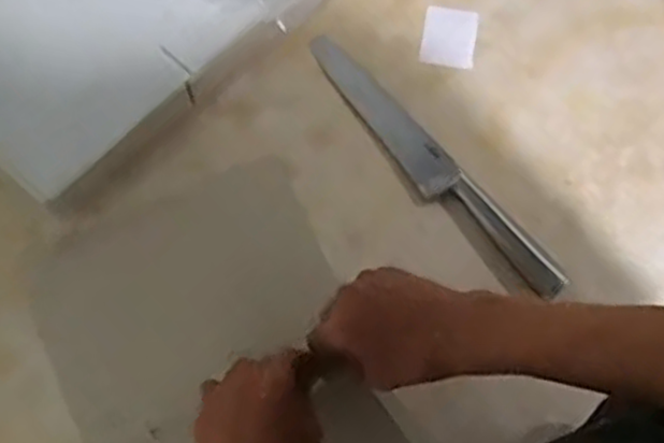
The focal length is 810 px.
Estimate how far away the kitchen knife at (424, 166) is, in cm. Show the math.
Opposite edges: (310, 46), (557, 295)
True size across the line of sight ≈ 31.7 cm
Size in the image = √((557 - 310)² + (295 - 46)²) = 351 px
Depth = focal length × true size / size in the image = 810 × 31.7 / 351 = 73.2 cm
